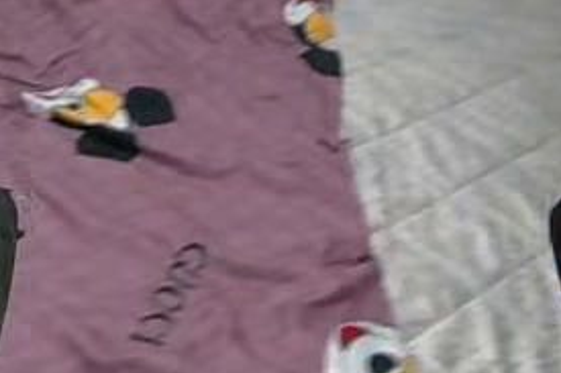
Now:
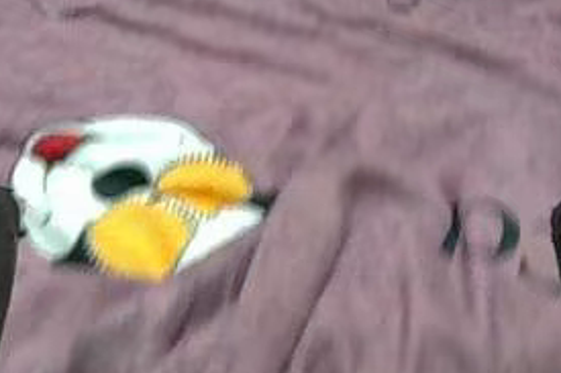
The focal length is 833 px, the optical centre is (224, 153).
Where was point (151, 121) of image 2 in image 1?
out of view
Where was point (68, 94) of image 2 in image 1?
out of view
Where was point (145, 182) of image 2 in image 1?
out of view
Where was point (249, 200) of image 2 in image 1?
out of view
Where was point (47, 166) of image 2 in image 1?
out of view
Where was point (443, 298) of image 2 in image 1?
out of view
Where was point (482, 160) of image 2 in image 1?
out of view
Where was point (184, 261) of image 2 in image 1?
out of view
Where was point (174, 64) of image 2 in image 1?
out of view
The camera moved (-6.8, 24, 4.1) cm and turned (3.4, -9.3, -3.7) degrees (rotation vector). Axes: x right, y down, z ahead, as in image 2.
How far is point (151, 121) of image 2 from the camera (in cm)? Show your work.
Match in image 1: out of view, so can't triangulate
Depth by eye ≈ 36.0 cm
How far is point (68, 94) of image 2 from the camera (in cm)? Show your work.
Match in image 1: out of view, so can't triangulate
Depth by eye ≈ 37.8 cm
